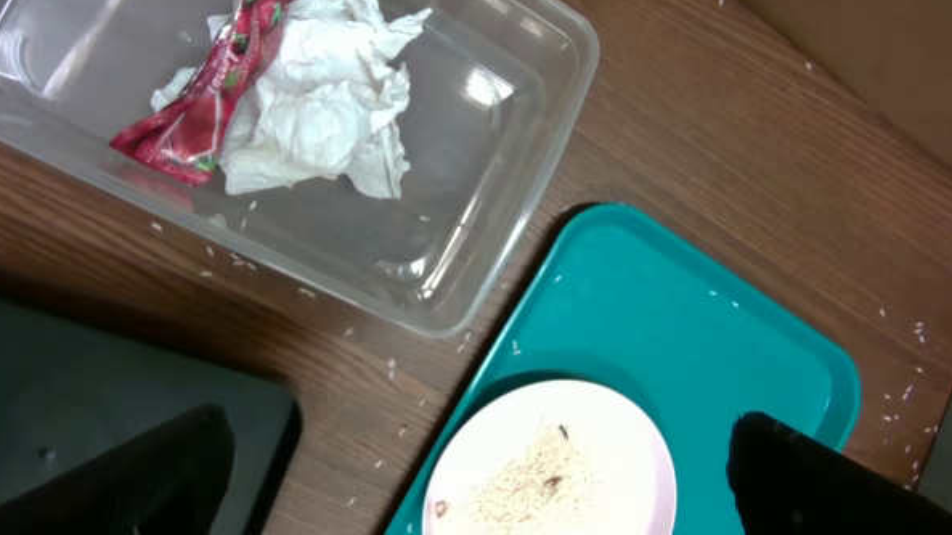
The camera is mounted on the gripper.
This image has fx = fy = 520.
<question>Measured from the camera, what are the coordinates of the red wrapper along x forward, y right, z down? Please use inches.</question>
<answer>[11.5, -6.9, -2.3]</answer>
